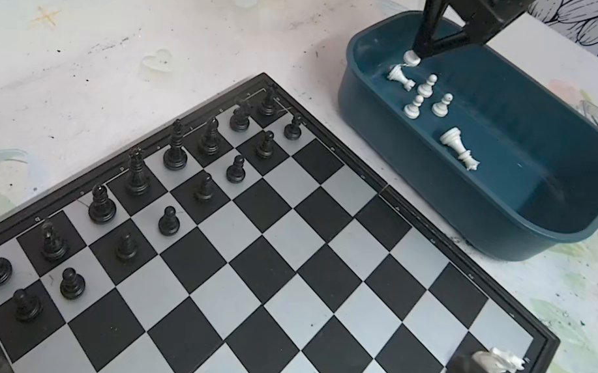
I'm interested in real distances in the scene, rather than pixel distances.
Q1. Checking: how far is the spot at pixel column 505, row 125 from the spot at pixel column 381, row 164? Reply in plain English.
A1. The estimated distance from the spot at pixel column 381, row 164 to the spot at pixel column 505, row 125 is 15.5 centimetres.

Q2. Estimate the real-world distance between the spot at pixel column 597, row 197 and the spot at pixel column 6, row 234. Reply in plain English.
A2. The 3D distance between the spot at pixel column 597, row 197 and the spot at pixel column 6, row 234 comes to 48.4 centimetres.

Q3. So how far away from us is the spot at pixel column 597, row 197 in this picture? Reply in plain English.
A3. The camera sees the spot at pixel column 597, row 197 at a depth of 43.2 centimetres.

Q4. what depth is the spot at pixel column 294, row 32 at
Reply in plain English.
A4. In camera coordinates, the spot at pixel column 294, row 32 has a depth of 52.8 centimetres.

